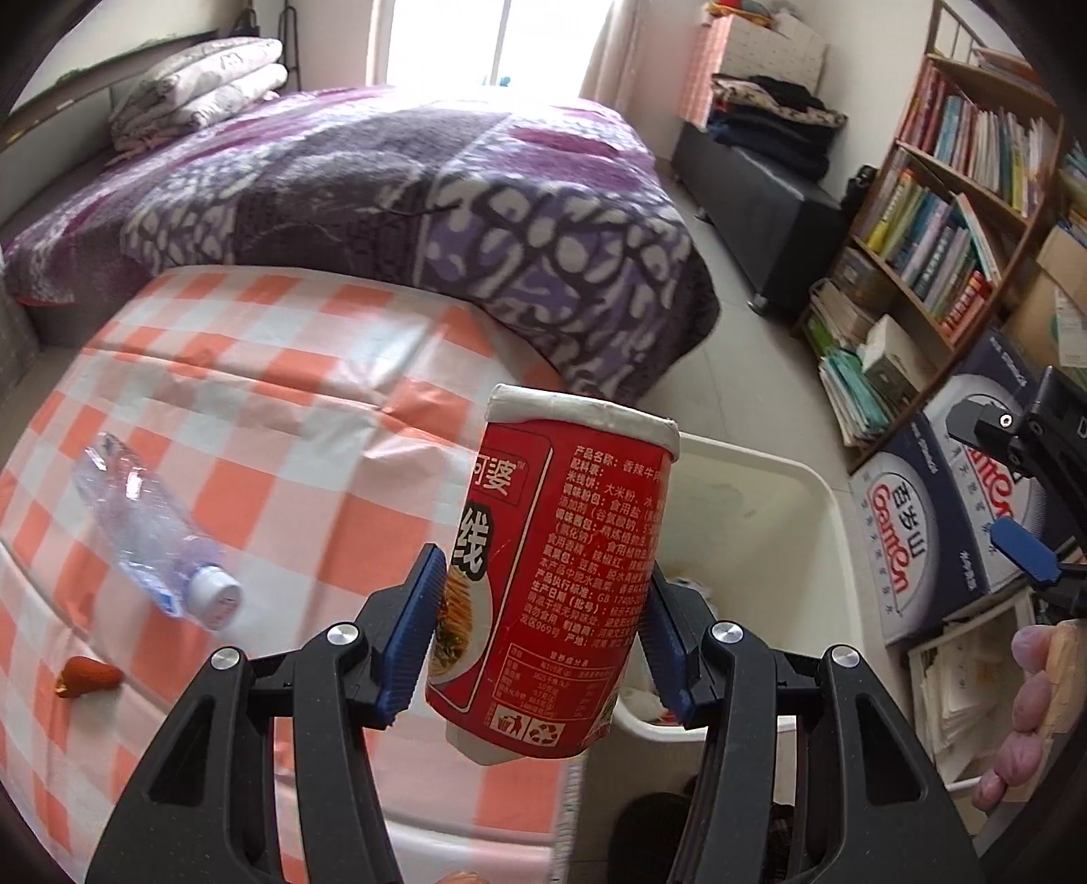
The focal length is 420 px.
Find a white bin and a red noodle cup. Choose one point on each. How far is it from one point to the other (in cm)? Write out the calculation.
White bin: at (768, 477), depth ≈ 33.4 cm
Red noodle cup: at (554, 579), depth ≈ 8.5 cm
Offset in the image plane ≈ 20.5 cm
Depth offset = 33.4 − 8.5 = 24.9 cm
Total distance = √(offset in the image plane² + depth offset²) = √(20.5² + 24.9²) = 32.3 cm
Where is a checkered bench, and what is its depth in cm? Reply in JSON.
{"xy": [272, 422], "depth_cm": 25.8}
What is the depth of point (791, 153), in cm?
106.0
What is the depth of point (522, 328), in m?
0.439
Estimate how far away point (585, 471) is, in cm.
8.7
